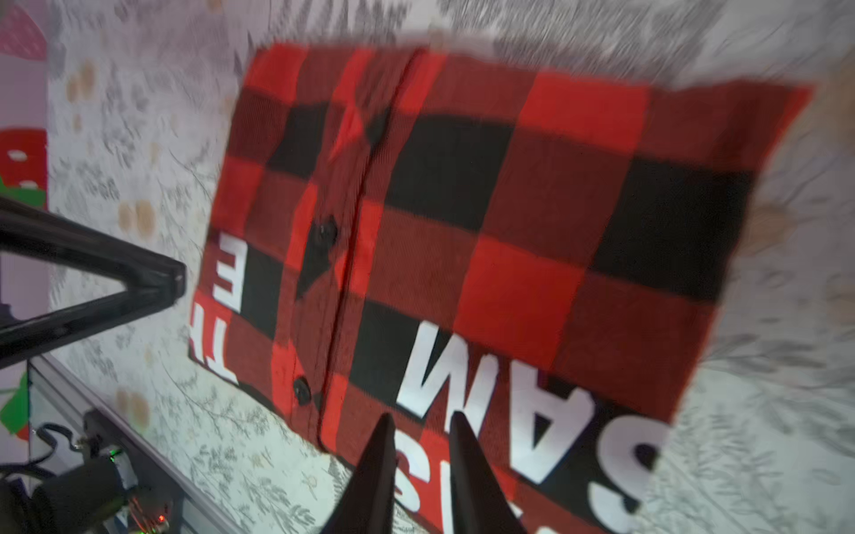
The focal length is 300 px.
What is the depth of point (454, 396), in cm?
13.7
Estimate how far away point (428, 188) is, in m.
0.137
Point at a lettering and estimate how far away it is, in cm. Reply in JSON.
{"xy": [462, 370], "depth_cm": 13.5}
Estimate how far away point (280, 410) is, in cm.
19.5
